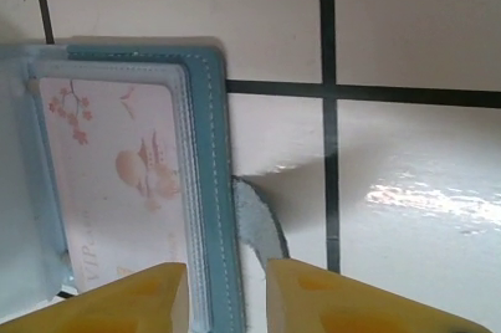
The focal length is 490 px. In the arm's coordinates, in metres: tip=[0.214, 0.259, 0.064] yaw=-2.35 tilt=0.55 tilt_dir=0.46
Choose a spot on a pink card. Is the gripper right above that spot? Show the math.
Pink card: pixel (131, 175)
Where the gripper would land: (320, 180)
Error right in the image ≈ -0.060 m
Error up in the image ≈ -0.007 m
Image right, in the arm's axes = (cos(yaw), sin(yaw)) = (cos(-2.35), sin(-2.35)) = (-0.703, -0.711)
Image up, in the arm's axes = (-sin(yaw), cos(yaw)) = (0.711, -0.703)
Move = error right * image right + error up * image up = -0.060 * (-0.703, -0.711) + (-0.007) * (0.711, -0.703) = (0.037, 0.048) m
Target = tip + move = (0.214, 0.259) + (0.037, 0.048) = (0.251, 0.307) m
Length of the move = sqrt(0.037^2 + 0.048^2) = 0.061 m
Lined up (within 0.02 m)? 0.061 >= 0.02, so no
